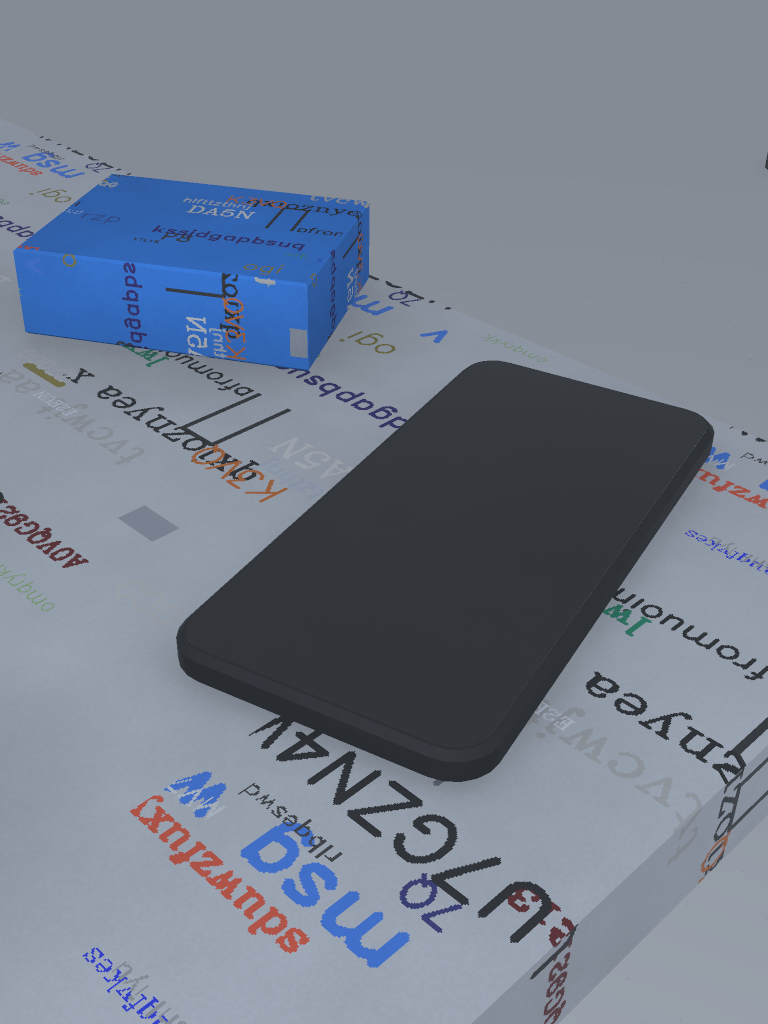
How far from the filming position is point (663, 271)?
2.343 meters

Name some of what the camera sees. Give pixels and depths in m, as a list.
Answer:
- box (197, 270): 0.360 m

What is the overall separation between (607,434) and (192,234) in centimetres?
14.1

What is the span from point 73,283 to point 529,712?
201 mm

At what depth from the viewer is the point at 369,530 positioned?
0.288 metres

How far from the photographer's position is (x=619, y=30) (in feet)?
12.577

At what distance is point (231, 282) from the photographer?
358mm

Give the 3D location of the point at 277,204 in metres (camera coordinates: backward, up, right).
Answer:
(-0.403, 0.096, -0.033)

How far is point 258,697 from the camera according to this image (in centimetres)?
24.8

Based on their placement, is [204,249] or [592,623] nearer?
[592,623]

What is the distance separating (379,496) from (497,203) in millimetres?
2410

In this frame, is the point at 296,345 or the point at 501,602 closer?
the point at 501,602

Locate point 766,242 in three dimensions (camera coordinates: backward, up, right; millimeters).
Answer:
(-2468, 517, 734)

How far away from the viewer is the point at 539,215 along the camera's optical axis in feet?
8.414

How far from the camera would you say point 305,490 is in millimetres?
317

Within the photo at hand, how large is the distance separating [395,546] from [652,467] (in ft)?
0.235

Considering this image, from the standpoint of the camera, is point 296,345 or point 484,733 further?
point 296,345

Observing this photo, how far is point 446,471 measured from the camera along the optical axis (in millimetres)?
310
